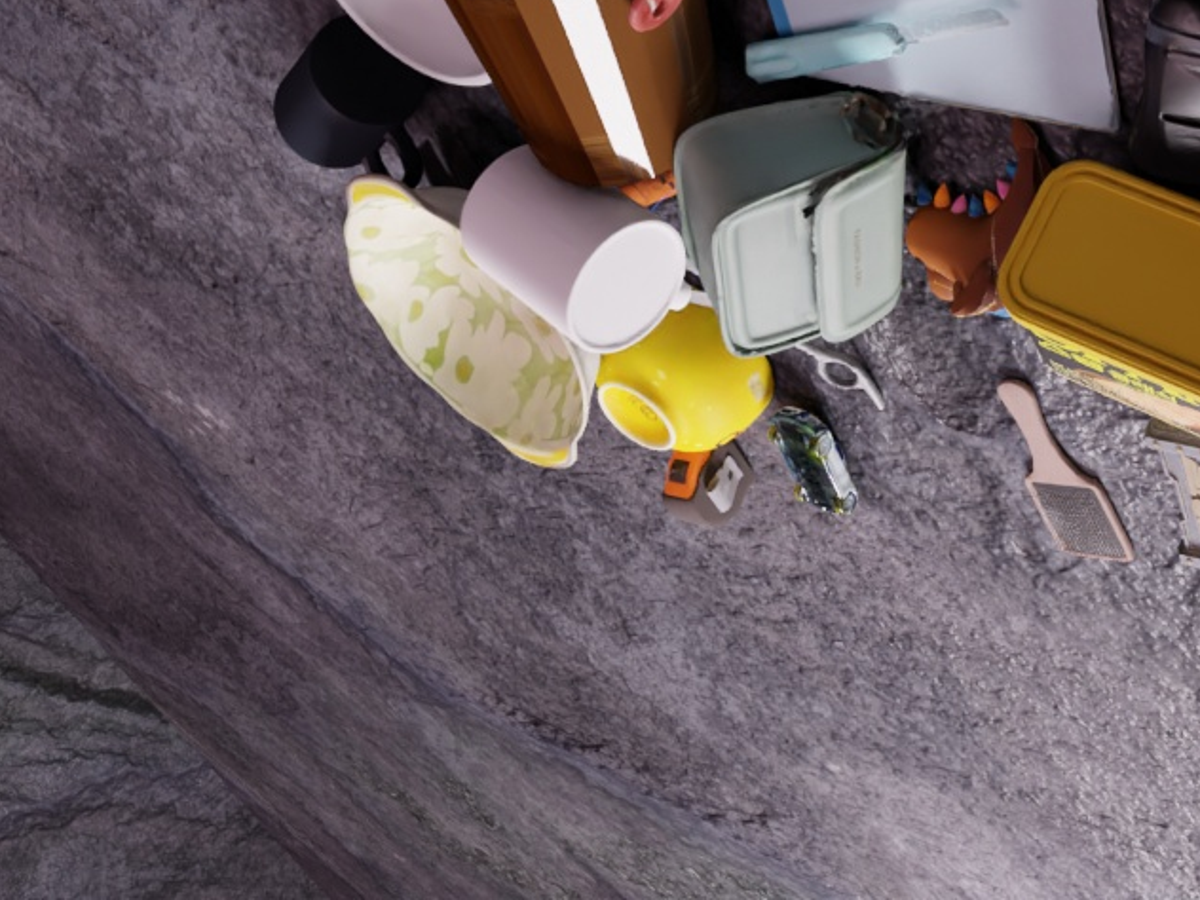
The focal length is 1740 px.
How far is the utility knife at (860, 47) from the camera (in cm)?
79.2
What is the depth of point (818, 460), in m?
1.056
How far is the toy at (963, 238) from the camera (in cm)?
82.8
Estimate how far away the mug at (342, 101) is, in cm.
104.5
